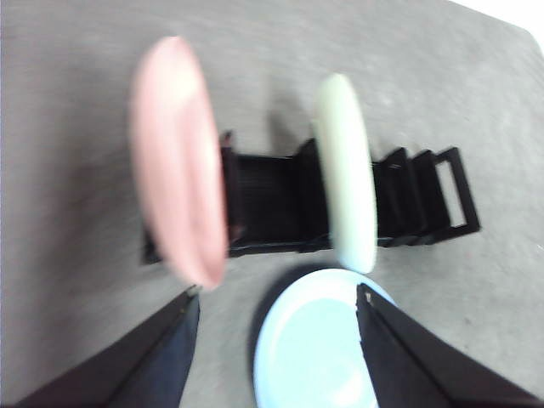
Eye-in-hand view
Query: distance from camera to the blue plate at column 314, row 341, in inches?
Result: 16.5 in.
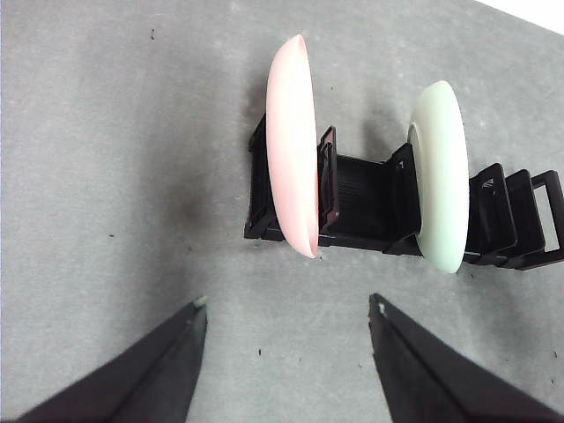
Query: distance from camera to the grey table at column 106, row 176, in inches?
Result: 15.7 in.
